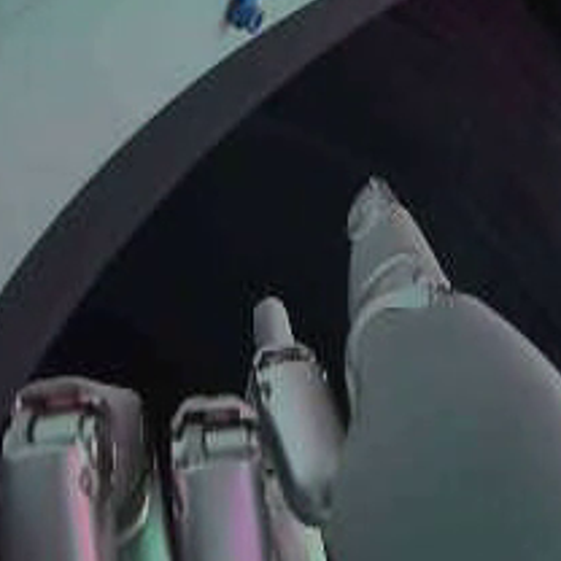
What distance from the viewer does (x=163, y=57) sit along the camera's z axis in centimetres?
22.2

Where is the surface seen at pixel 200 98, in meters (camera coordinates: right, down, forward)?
(-0.071, -0.124, 0.306)

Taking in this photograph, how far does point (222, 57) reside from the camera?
0.929 feet

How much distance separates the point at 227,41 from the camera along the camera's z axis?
275mm

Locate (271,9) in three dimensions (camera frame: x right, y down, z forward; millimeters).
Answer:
(-17, -187, 295)

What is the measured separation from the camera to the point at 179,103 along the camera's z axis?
0.916ft

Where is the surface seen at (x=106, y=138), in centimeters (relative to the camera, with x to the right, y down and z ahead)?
(-11.0, -7.2, 21.9)

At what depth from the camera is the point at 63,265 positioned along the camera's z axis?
246 mm

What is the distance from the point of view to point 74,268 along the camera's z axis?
26.3 centimetres

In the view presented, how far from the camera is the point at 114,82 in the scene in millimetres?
195

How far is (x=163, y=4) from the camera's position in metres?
0.19

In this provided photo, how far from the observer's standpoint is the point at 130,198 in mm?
296
